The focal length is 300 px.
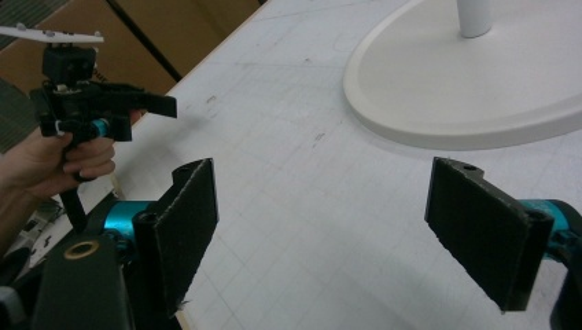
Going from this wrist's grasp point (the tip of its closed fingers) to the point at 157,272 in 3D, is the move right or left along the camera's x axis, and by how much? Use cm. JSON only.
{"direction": "left", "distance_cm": 3.9}

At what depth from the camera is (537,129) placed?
5.88 inches

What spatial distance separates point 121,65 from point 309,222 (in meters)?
1.914

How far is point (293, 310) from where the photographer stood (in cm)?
16.1

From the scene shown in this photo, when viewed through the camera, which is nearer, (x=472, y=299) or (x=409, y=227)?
(x=472, y=299)

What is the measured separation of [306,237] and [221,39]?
202.0 centimetres

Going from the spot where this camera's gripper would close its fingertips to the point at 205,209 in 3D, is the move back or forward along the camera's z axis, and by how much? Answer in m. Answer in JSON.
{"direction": "back", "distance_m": 0.019}

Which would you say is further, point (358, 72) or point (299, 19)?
point (299, 19)

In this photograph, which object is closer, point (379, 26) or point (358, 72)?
point (358, 72)

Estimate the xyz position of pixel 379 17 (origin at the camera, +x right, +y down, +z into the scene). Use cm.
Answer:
(9.9, -16.4, 33.2)

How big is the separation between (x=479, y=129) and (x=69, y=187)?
433mm

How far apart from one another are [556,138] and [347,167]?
11.2 cm

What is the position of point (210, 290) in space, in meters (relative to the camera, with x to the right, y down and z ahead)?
(-0.054, 0.085, 0.199)

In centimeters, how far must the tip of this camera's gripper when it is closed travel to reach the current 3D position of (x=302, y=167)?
12.1

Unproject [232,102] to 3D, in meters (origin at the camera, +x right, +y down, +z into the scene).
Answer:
(-0.075, -0.079, 0.383)

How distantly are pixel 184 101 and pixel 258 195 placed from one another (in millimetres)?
317

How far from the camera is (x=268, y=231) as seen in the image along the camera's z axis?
0.678 feet

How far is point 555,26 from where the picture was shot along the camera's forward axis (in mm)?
182

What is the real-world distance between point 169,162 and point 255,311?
24.3 centimetres

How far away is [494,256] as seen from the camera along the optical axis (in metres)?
0.073

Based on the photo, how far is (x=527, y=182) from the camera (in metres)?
0.142

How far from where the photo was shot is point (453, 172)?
0.088m

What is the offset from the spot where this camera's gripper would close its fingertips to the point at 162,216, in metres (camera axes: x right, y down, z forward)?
(-0.039, 0.006, -0.043)

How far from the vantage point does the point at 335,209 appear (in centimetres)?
19.0

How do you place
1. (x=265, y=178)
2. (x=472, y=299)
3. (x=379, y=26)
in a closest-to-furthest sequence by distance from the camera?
(x=472, y=299)
(x=265, y=178)
(x=379, y=26)

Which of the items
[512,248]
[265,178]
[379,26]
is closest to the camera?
[512,248]

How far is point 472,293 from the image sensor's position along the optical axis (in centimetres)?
12.5
